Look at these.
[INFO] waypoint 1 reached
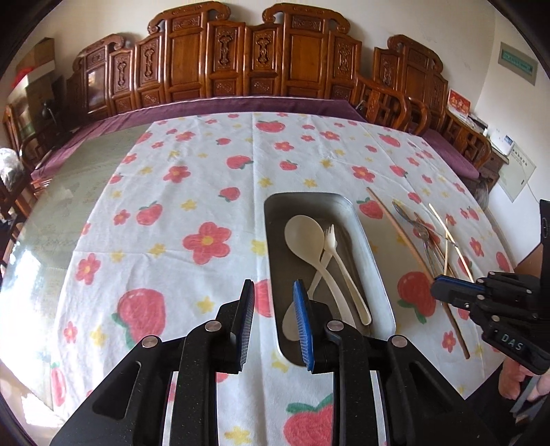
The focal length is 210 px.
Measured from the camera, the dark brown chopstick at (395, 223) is 33.5 cm away.
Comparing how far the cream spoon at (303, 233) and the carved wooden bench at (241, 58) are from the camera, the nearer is the cream spoon.
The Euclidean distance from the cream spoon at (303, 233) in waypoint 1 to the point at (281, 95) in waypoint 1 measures 113.5 cm.
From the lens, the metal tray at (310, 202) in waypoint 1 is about 29.0 cm away.
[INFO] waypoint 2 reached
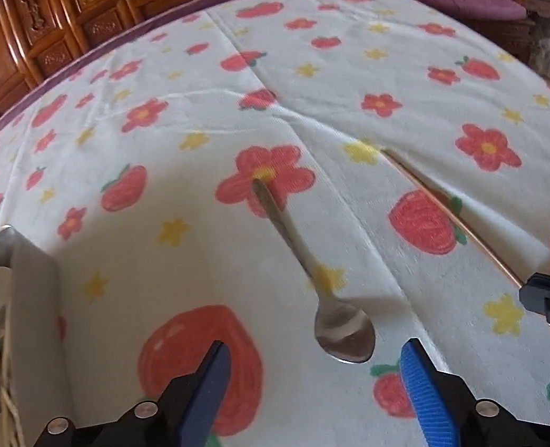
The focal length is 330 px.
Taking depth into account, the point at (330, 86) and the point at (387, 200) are 14.4 cm apart.
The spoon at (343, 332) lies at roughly 15.3 cm from the camera.
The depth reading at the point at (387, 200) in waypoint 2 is 20.4 cm.
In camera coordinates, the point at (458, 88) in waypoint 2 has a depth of 26.5 cm.
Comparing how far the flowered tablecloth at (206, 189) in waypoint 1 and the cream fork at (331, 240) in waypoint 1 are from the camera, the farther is the flowered tablecloth.
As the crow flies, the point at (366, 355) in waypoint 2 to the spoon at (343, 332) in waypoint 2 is 1.8 cm.
